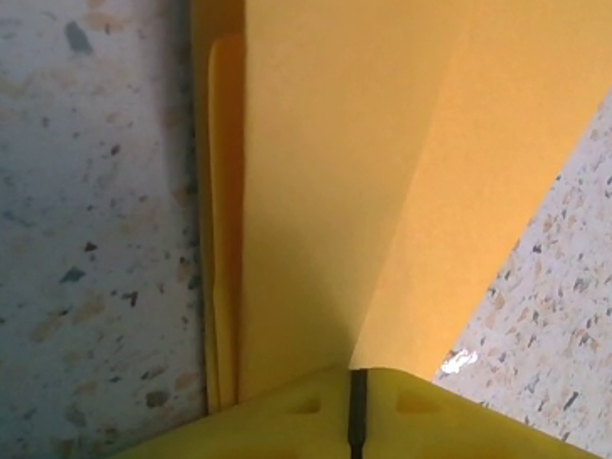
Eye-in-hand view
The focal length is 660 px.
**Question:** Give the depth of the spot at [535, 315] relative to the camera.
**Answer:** 12.6 cm.

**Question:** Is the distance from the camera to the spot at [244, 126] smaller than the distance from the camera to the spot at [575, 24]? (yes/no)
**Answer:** Yes.

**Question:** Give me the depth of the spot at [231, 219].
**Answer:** 7.4 cm.

